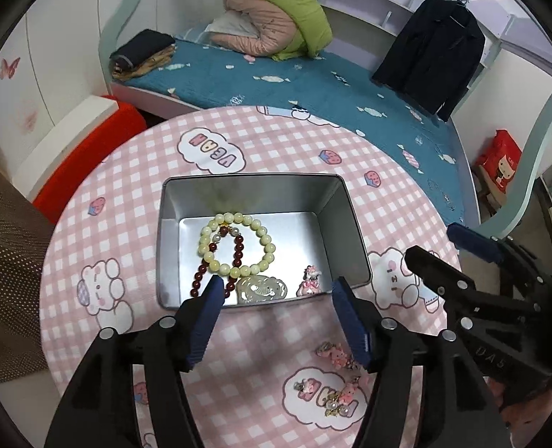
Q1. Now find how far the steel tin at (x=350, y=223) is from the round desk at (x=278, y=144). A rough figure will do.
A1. 0.16 m

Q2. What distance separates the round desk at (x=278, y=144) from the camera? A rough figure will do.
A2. 0.27 m

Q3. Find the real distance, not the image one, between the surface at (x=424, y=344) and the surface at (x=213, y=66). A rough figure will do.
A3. 1.19 m

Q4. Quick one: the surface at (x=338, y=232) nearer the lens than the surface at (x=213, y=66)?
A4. yep

